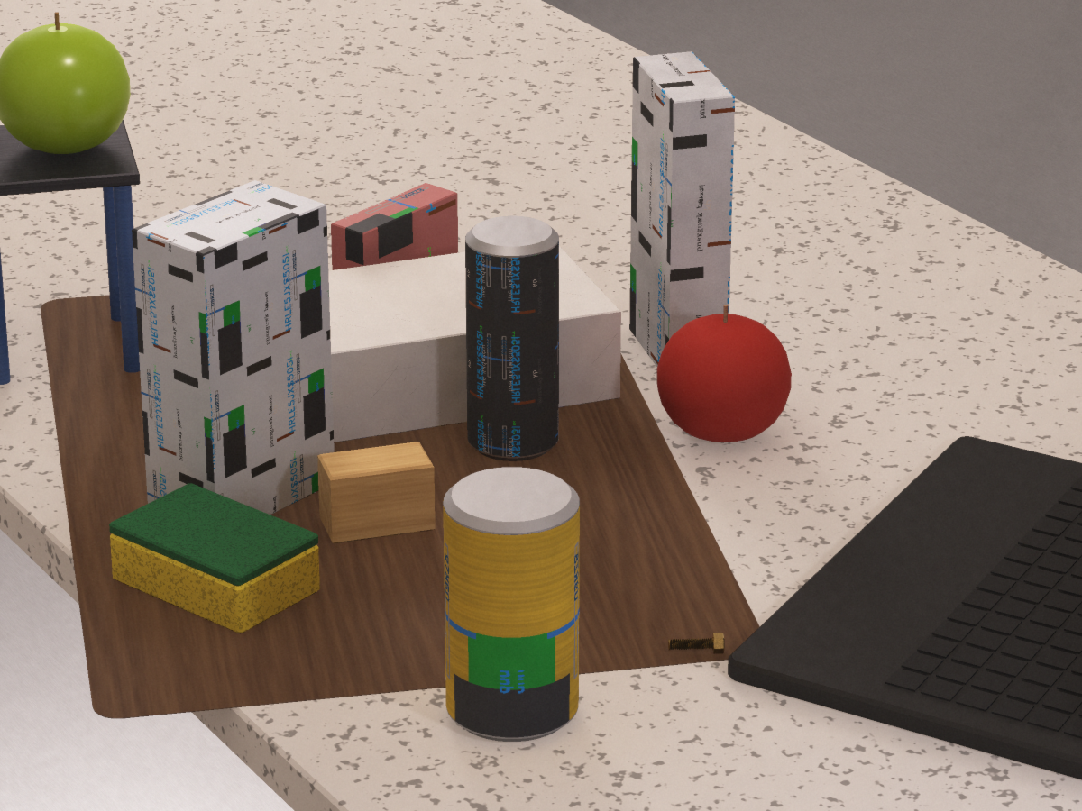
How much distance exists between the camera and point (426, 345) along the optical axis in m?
1.903

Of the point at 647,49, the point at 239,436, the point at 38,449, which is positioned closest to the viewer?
the point at 239,436

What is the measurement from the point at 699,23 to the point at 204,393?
306.3 centimetres

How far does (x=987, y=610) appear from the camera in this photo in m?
1.706

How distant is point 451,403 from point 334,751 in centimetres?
36.7

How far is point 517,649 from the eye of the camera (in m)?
1.583

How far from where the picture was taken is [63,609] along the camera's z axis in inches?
125.46

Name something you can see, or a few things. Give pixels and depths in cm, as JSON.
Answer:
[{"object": "can", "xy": [512, 337], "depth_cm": 184.9}]

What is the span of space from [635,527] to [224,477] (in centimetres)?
22.8

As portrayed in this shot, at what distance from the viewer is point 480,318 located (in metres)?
1.852

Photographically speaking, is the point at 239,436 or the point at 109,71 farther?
the point at 109,71

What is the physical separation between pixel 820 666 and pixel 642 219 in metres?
0.428

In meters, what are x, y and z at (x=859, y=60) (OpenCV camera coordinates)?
(0.447, -0.484, 4.606)

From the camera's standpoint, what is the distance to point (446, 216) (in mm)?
2061

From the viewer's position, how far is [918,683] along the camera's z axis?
1637mm

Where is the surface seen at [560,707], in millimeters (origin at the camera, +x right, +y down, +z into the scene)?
(10, 148, 1609)

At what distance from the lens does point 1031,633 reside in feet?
5.520

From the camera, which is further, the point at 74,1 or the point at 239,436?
the point at 74,1
